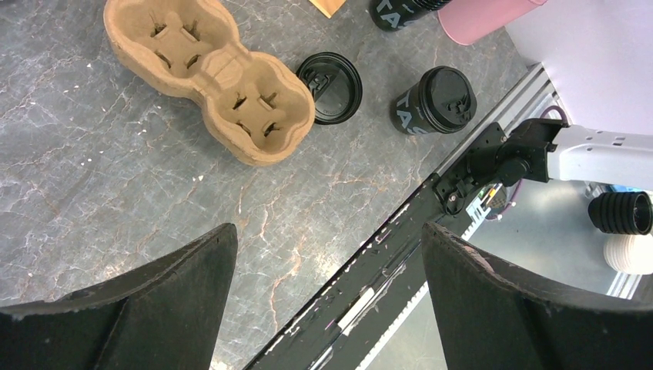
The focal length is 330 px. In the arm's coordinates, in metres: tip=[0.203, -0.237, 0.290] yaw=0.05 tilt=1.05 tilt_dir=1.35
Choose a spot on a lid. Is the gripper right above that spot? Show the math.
Lid: at (327, 73)
Where the gripper would land: (232, 223)
Offset right in the picture ≈ 0.112 m
Offset up in the picture ≈ 0.197 m
Picture right, in the arm's axes = (cos(yaw), sin(yaw)) = (cos(0.05), sin(0.05)) = (0.999, 0.050)
Picture up, in the arm's axes = (-sin(yaw), cos(yaw)) = (-0.050, 0.999)
Move = offset right · picture right + offset up · picture up = 0.112 · (0.999, 0.050) + 0.197 · (-0.050, 0.999) = (0.102, 0.202) m
Target = tip + move = (0.203, -0.237) + (0.102, 0.202) = (0.305, -0.035) m
Length of the move = √(0.102² + 0.202²) = 0.226 m
Lined up (within 0.02 m)? 0.226 ≥ 0.02, so no
